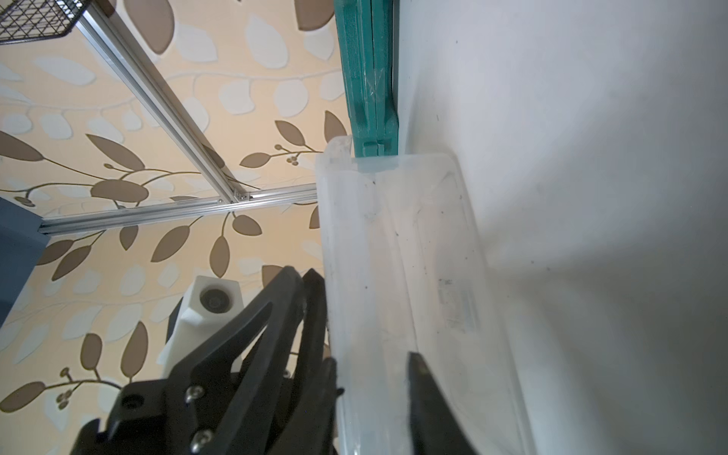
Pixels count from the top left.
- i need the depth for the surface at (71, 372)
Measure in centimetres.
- Around 56.1 centimetres
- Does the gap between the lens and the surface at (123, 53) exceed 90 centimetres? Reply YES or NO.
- NO
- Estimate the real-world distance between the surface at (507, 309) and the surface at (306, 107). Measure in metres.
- Around 0.536 metres
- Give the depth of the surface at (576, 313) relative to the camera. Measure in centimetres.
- Around 7.8 centimetres
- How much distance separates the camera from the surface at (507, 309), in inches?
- Around 4.6 inches
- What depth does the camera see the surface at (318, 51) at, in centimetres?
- Around 45.0 centimetres
